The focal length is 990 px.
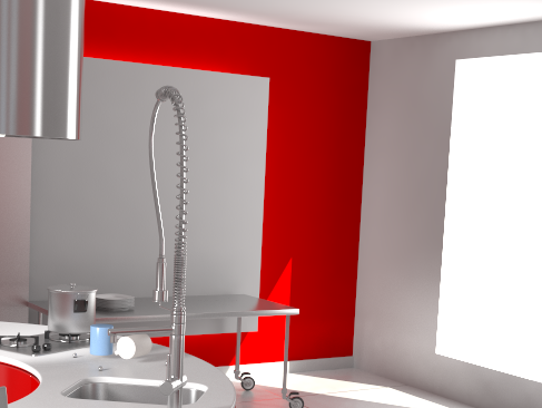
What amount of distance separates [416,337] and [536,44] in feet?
7.53

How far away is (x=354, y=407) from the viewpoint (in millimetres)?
6577

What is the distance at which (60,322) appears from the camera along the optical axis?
376cm

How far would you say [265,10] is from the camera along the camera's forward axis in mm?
6630

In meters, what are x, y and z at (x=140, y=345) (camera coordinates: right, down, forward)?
(-0.45, 0.49, 3.43)

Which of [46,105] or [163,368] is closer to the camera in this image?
[163,368]

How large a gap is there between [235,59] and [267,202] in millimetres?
1066

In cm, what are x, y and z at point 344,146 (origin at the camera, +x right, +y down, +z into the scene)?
(58, -45, 777)

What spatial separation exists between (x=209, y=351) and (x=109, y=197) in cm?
150

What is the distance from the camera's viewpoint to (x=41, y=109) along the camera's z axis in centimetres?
361

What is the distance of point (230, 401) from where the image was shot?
295 cm

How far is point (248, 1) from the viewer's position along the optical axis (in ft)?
20.7

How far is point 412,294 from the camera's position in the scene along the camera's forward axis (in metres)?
7.33

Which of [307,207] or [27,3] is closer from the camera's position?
[27,3]

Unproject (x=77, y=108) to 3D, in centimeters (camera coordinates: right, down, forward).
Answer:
(-72, -35, 379)

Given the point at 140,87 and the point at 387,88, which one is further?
the point at 387,88

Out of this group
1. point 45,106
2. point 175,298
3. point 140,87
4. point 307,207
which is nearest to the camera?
point 175,298

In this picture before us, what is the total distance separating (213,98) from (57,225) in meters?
1.38

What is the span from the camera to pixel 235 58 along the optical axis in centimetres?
722

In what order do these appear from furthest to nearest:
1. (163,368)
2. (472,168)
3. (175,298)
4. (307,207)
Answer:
(307,207), (472,168), (163,368), (175,298)

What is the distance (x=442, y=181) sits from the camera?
7.09 m

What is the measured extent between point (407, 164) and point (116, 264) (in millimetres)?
2343

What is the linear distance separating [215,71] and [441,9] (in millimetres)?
1594
